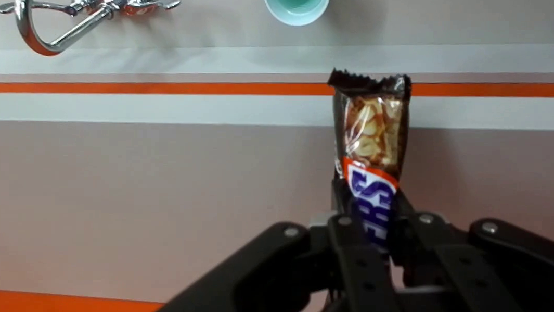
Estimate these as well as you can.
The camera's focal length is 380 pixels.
The distance from the camera to the chocolate bar @ column 375, row 130 comes out to 14.4 centimeters.
Of the spot at column 523, row 174 and the spot at column 137, row 198, the shallower in depth is the spot at column 523, row 174.
Of the spot at column 378, row 299 and the spot at column 42, row 157, the camera is farther from the spot at column 42, row 157.
Measured from the camera, the farther of the spot at column 36, row 111 and the spot at column 471, row 59 is the spot at column 471, row 59.
Between the spot at column 523, row 174 and the chocolate bar @ column 375, row 130, the distance is 9.8 centimeters.
Relative to the camera, the spot at column 149, row 41 sits at a depth of 73.1 centimeters.
The estimated distance from the spot at column 137, row 198 to the spot at column 471, row 59 is 58.5 centimeters.
The spot at column 42, row 157 and the spot at column 149, row 41 sit about 56.1 centimeters from each other.
